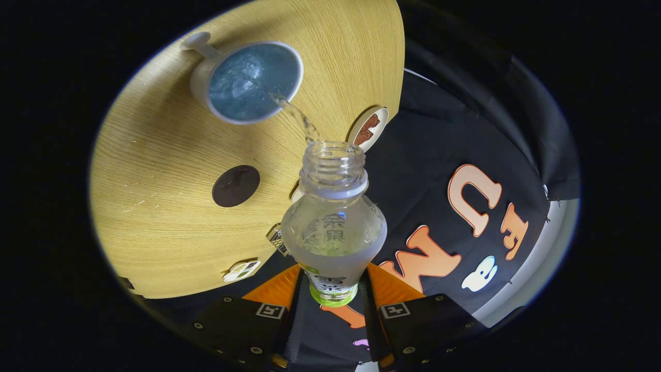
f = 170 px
Operator: Relative to the camera, is the dark round coaster at (236,186) farther off than the spot at pixel (374,227)?
A: No
B: Yes
Robot: B
Operator: How much distance separates the camera from the thin stream at (299,119)?
A: 0.28 metres
B: 0.73 metres
C: 1.19 metres
D: 0.45 metres
Robot: A
Operator: Range to the spot at pixel (325,169)?
A: 0.07 metres
B: 0.03 metres
Robot: A
Operator: how far away is the spot at pixel (450,253) from the camera in this shot
A: 2.30 metres
B: 0.27 metres
C: 1.12 metres
D: 0.54 metres
Robot: D
Operator: depth from camera for the spot at pixel (214,247)
A: 1.61 metres
B: 0.73 metres
C: 0.33 metres
Robot: C
Operator: Would you say the spot at pixel (304,79) is behind the spot at pixel (382,225), depth-wise, from the camera's view?
A: No
B: Yes
Robot: B
